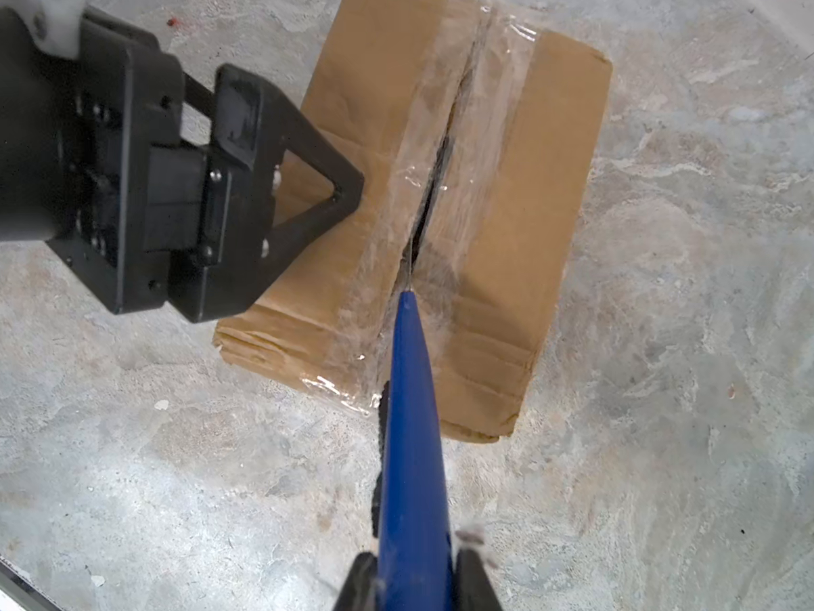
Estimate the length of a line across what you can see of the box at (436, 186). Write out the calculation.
Actual size: about 18.2 cm
Edges: (353, 408), (504, 7)
Size in pixels = sqrt((504 - 353)^2 + (408 - 7)^2) = 428 px
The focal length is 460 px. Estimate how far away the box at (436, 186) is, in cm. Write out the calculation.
Depth = focal length * actual size / size in pixels = 460 * 18.2 / 428 = 19.6 cm
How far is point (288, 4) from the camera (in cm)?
37.4
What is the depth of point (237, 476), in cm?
31.9
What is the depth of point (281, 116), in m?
0.128
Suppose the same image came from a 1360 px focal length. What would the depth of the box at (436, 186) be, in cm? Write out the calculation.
Depth = focal length * actual size / size in pixels = 1360 * 18.2 / 428 = 57.8 cm
